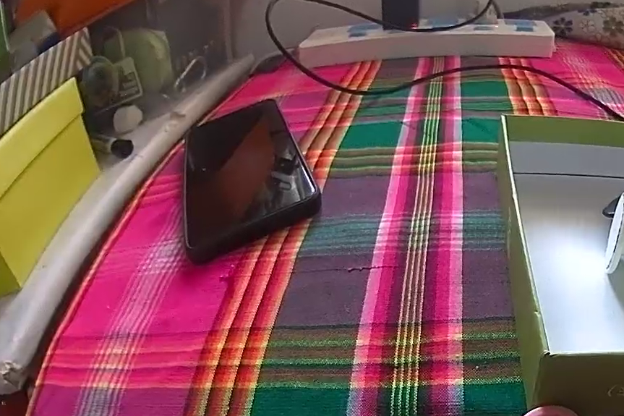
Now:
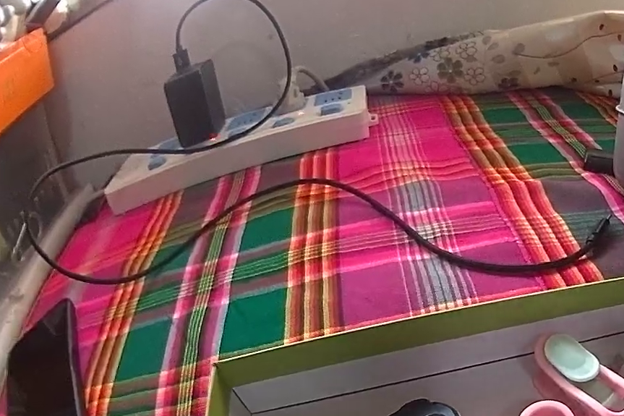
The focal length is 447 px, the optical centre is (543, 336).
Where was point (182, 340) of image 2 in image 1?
[418, 132]
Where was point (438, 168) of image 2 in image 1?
[616, 85]
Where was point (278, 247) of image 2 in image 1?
[500, 99]
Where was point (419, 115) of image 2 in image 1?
[588, 53]
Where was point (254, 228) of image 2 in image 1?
[471, 87]
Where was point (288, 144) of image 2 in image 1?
[486, 45]
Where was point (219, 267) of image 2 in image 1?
[444, 101]
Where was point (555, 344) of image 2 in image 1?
out of view
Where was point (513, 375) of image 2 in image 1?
out of view
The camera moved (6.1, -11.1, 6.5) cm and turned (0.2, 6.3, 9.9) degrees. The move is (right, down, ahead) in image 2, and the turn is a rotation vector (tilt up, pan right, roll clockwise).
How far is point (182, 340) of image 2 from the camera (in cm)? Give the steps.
Match in image 1: (418, 132)
Lens distortion: too large to triangulate
Estimated depth ≈ 17.5 cm
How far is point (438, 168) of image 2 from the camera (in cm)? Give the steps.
Match in image 1: (616, 85)
Lens distortion: too large to triangulate
Estimated depth ≈ 29.0 cm
